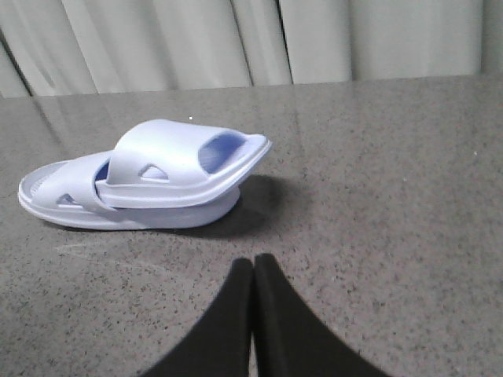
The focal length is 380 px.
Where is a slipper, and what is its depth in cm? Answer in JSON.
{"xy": [71, 192], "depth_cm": 37.5}
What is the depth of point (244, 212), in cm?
36.5
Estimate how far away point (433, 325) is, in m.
0.231
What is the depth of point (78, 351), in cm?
27.2
